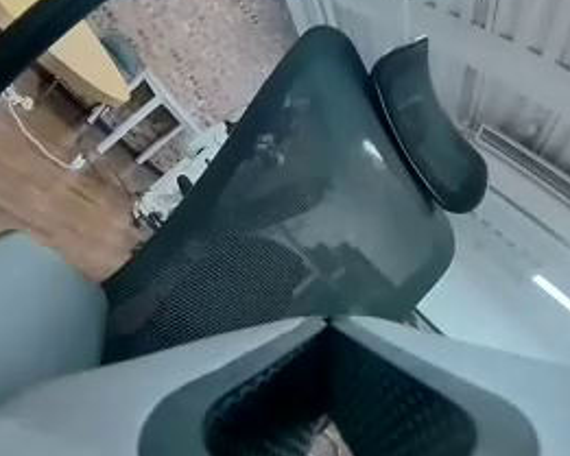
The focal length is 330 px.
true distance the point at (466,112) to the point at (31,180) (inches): 143.8
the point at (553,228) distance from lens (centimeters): 261.5
